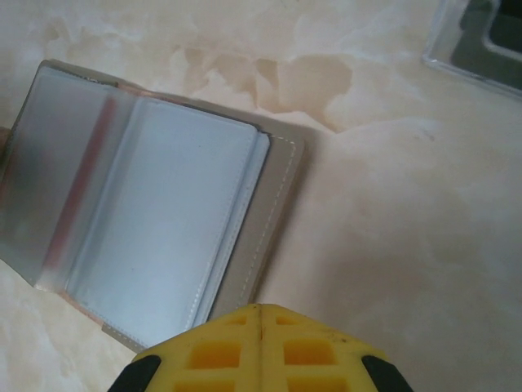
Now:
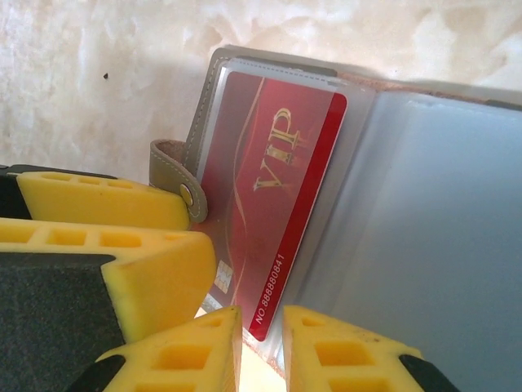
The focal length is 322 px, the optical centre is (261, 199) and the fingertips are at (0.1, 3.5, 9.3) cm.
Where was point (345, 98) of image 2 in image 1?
[113, 99]
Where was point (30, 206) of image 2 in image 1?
out of view
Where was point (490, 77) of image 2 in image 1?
[200, 90]
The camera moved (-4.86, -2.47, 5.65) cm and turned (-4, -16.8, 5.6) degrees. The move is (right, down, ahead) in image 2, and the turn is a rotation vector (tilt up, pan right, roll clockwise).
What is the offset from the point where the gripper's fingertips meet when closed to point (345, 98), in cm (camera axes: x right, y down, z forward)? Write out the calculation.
In image 1: (113, 99)
Lens distortion: small
With the camera's turn undone = (113, 99) rotated by (4, 16.8, -5.6) degrees = (205, 93)
Parallax in x = 205 - 345 = -140 px
Pixels from centre = 205 - 261 = -56 px
Depth = (focal length × move right - pixels from centre × move ahead) / parallax = (322 × (-4.86) - (-56) × 5.65) / (-140) = (-1564.92 - (-316.4)) / (-140) = -1248.52 / (-140) = 8.9 cm
Right of the camera = (x - centre x) × depth / focal length = (345 - 261) × 8.9 / 322 = 2.3 cm
Down from the camera = (y - centre y) × depth / focal length = (98 - 199) × 8.9 / 322 = -2.8 cm
Offset = (right, down, depth) - fingertips = (2.3, -2.8, 8.9) - (0.1, 3.5, 9.3) = (2.2, -6.3, -0.4) cm
If I closed now, would that point be between the fingertips? no
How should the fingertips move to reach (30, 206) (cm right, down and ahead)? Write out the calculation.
In image 1: out of view, so can't triangulate
Estimated depth ≈ 11.6 cm
Right of the camera = (x - centre x) × depth / focal length = (30 - 261) × 11.6 / 322 = -8.3 cm
Down from the camera = (y - centre y) × depth / focal length = (206 - 199) × 11.6 / 322 = 0.3 cm
Offset = (right, down, depth) - fingertips = (-8.3, 0.3, 11.6) - (0.1, 3.5, 9.3) = (-8.4, -3.2, 2.3) cm
If I closed now, would that point be between the fingertips? no
